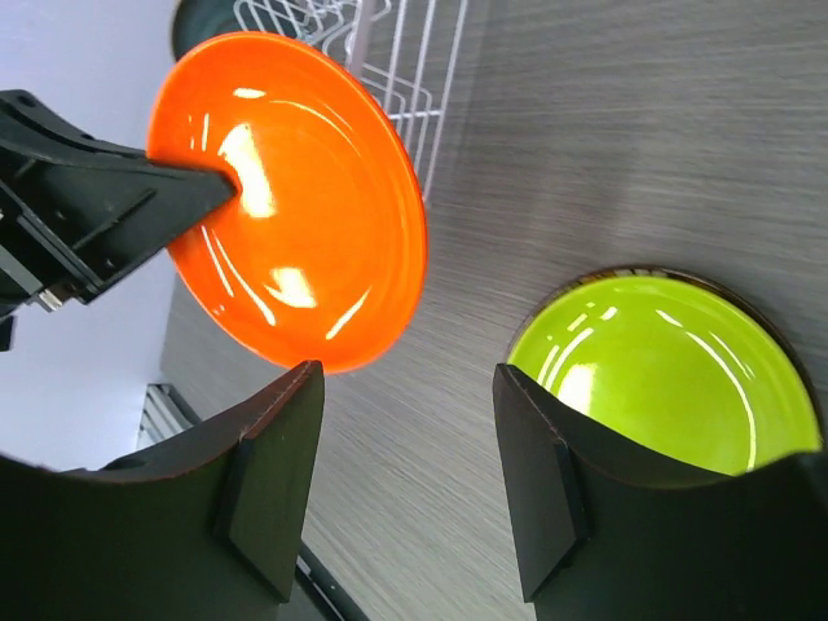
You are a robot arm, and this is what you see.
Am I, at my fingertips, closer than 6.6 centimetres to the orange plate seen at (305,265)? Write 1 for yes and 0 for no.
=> 0
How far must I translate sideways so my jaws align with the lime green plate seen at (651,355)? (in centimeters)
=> right by 11.9 centimetres
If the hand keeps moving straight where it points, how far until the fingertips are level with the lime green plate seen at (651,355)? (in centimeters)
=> approximately 6.2 centimetres
